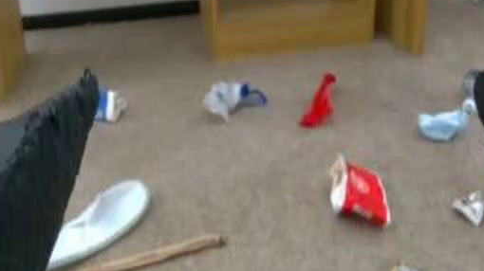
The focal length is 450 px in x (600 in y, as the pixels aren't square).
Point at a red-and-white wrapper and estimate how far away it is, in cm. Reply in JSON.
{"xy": [356, 194], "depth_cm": 85.0}
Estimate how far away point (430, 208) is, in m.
0.884
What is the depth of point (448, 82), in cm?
134.9
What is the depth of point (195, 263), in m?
0.781
